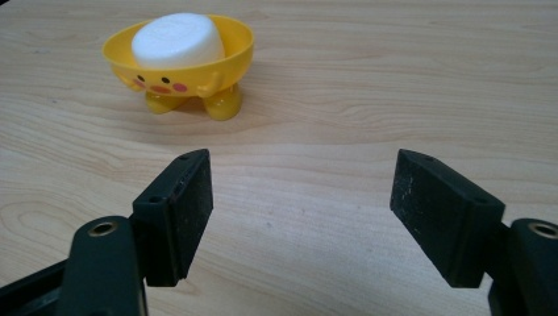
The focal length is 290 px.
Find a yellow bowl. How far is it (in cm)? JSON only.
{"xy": [205, 80], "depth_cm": 19.7}
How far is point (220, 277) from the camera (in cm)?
15.9
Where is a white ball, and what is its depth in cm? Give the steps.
Pixel: (177, 42)
Endpoints: (133, 49), (217, 33)
Span in the image = √((217 - 133)² + (49 - 33)²) = 86 px
Physical span ≈ 6.0 cm
Distance from the camera = focal length · physical span / span in the image = 290 · 6.0 / 86 = 20.2 cm
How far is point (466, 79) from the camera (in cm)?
22.7
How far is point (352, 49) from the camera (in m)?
0.273
